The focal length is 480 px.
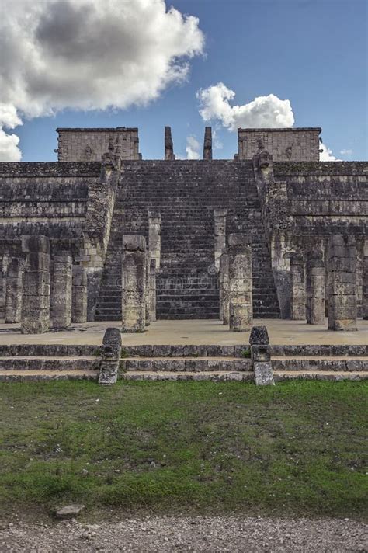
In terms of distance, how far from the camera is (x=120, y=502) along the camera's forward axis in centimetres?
424

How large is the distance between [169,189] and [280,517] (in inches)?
808

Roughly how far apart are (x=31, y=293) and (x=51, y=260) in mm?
7149

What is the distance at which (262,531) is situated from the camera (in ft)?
12.5

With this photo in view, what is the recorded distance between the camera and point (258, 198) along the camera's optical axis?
73.5ft

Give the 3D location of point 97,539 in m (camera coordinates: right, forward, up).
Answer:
(-0.67, 3.73, -2.03)

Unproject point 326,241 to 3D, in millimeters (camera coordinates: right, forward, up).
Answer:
(5773, 19578, 1431)

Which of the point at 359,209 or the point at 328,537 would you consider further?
the point at 359,209

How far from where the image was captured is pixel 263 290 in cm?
1789

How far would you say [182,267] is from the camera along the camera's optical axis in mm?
19094

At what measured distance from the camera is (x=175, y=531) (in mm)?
3830

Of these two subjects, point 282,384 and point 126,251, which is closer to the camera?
point 282,384

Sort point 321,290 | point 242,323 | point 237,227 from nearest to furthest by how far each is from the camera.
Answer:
point 242,323 < point 321,290 < point 237,227

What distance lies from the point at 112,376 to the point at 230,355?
2206 millimetres

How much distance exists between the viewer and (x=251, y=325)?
1238cm

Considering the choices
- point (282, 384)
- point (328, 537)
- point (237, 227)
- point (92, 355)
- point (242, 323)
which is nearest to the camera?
point (328, 537)

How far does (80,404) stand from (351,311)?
318 inches

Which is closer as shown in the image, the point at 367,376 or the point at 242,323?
the point at 367,376

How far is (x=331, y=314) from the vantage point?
494 inches

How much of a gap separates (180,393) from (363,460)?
3.07 meters

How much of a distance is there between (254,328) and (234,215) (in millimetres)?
13372

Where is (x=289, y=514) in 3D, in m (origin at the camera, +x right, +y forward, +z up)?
(0.88, 4.03, -1.98)

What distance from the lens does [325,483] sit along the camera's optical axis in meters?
4.43
